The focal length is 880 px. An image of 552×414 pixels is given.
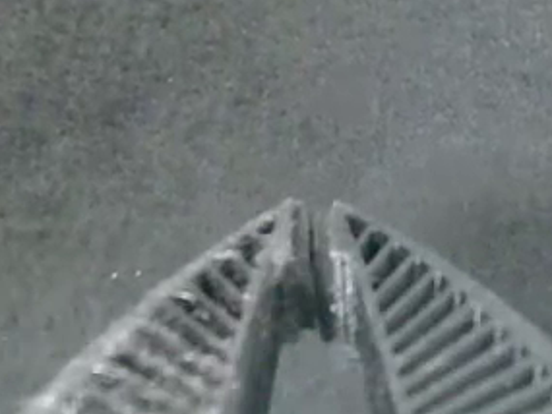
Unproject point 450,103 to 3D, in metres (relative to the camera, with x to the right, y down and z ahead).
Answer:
(0.039, -0.023, 0.192)

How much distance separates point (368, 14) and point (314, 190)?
0.145ft

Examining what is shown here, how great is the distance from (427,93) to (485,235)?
3.4cm

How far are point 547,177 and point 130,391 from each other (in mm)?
120

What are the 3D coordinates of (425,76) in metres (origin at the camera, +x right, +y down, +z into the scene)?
(0.033, -0.029, 0.194)

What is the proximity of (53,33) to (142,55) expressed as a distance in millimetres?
19

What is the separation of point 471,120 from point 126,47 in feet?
0.253

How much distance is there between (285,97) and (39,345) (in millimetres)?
69

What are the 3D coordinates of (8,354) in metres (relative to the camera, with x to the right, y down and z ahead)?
(-0.049, 0.027, 0.176)

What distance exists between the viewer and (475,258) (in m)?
0.183

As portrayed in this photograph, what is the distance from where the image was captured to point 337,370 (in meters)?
0.177

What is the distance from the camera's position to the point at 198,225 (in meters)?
0.183

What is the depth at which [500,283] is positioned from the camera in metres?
0.182

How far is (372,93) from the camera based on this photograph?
0.192m

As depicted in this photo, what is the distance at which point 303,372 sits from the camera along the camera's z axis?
176 mm

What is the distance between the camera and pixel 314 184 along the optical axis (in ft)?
0.610

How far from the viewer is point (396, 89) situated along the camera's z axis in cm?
19.2

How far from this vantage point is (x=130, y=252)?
0.182 meters
